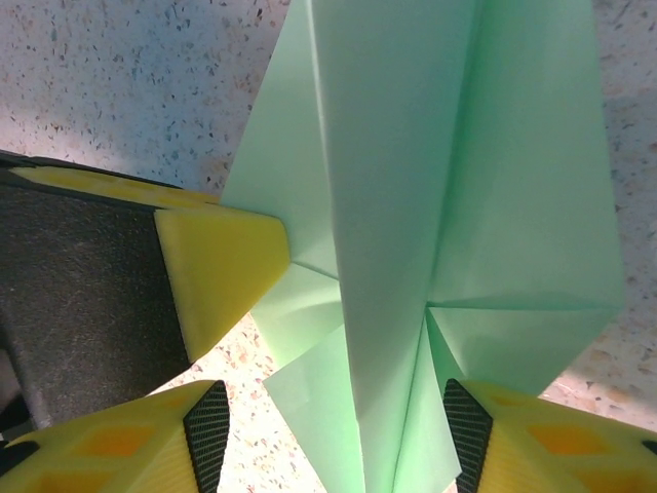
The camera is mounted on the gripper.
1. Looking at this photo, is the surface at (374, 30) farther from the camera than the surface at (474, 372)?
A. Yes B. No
B. No
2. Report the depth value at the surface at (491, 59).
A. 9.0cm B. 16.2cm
A. 9.0cm
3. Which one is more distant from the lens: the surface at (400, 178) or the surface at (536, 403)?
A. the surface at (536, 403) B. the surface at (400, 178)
B. the surface at (400, 178)
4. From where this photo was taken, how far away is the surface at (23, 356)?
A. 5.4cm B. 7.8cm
B. 7.8cm
